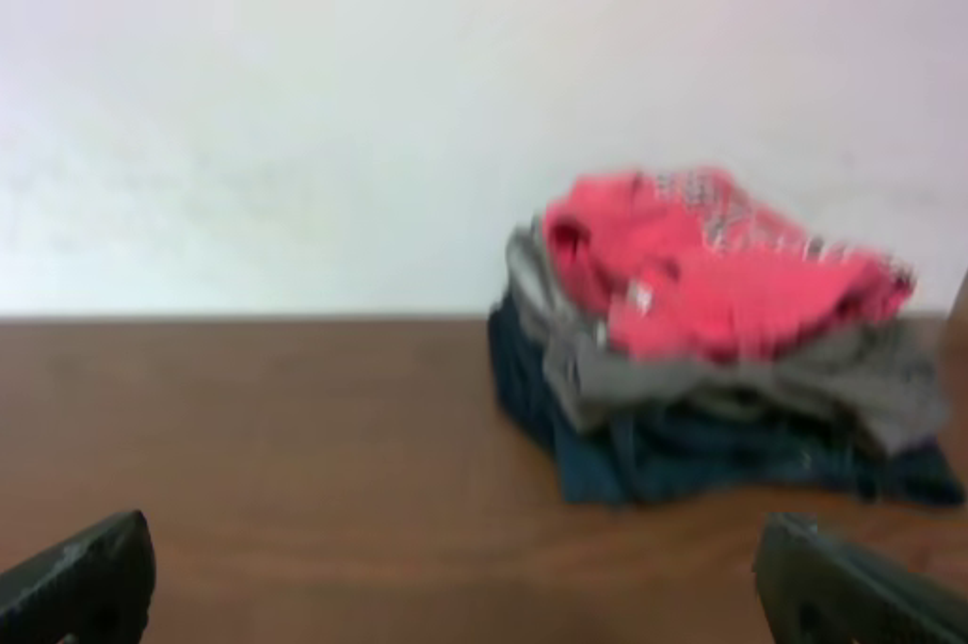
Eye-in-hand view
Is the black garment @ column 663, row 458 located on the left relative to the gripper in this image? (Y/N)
N
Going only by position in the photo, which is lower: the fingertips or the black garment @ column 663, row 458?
the fingertips
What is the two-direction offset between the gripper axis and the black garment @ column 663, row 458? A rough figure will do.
right: 13 centimetres and down: 15 centimetres
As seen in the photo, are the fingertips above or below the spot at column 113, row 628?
above
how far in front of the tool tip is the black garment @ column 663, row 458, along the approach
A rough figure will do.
23 centimetres
